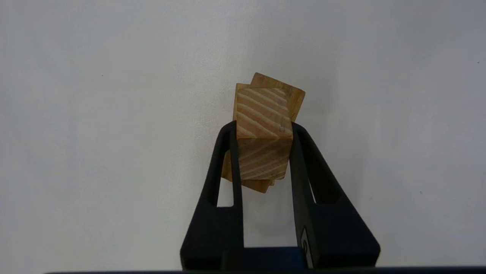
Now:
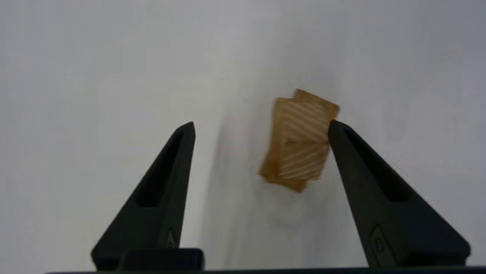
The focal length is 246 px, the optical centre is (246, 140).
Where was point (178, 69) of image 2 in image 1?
[124, 56]
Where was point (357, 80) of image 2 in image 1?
[331, 60]
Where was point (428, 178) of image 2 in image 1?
[412, 167]
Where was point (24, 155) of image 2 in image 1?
out of view
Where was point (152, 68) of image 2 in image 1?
[93, 55]
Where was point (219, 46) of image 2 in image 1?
[170, 26]
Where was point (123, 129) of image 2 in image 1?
[66, 128]
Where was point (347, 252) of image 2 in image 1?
hidden
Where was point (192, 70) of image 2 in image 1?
[140, 56]
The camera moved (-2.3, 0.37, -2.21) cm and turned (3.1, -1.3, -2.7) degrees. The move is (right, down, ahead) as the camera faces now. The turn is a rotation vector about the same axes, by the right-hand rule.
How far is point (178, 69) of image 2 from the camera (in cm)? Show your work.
Match in image 1: (124, 56)
Lens distortion: small
Corrected for the turn = (124, 56) rotated by (-3.1, 1.3, 2.7) degrees = (137, 66)
Parallax in x = 137 - 178 = -41 px
Pixels from centre = 137 - 246 = -109 px
Depth = (focal length * move right - pixels from centre * move ahead) / parallax = (246 * (-2.3) - (-109) * (-2.21)) / (-41) = (-565.8 - 240.89) / (-41) = -806.69 / (-41) = 19.7 cm
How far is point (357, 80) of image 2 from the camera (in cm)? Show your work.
Match in image 1: (331, 60)
Lens distortion: small
Corrected for the turn = (331, 60) rotated by (-3.1, 1.3, 2.7) degrees = (339, 78)
Parallax in x = 339 - 357 = -18 px
Pixels from centre = 339 - 246 = 93 px
Depth = (focal length * move right - pixels from centre * move ahead) / parallax = (246 * (-2.3) - 93 * (-2.21)) / (-18) = (-565.8 - (-205.53)) / (-18) = -360.27 / (-18) = 20.0 cm
